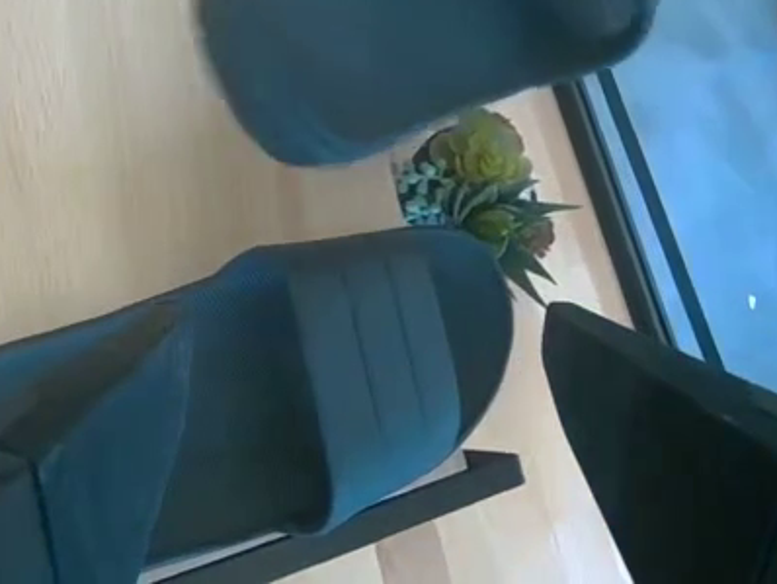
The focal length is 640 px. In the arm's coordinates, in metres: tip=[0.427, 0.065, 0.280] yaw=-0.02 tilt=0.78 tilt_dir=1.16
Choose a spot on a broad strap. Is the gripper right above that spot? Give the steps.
Broad strap: at (368, 360)
Where the gripper would land: (223, 401)
Offset right in the picture ≈ 0.042 m
Offset up in the picture ≈ 0.013 m
Picture right, in the arm's axes = (cos(yaw), sin(yaw)) = (cos(-0.02), sin(-0.02)) = (1.000, -0.020)
Picture up, in the arm's axes = (-sin(yaw), cos(yaw)) = (0.020, 1.000)
Move = offset right × picture right + offset up × picture up = 0.042 × (1.000, -0.020) + 0.013 × (0.020, 1.000) = (0.042, 0.012) m
Target = tip + move = (0.427, 0.065) + (0.042, 0.012) = (0.469, 0.077) m
Distance to move = √(0.042² + 0.012²) = 0.044 m
Lined up (within 0.02 m)? 0.044 ≥ 0.02, so no
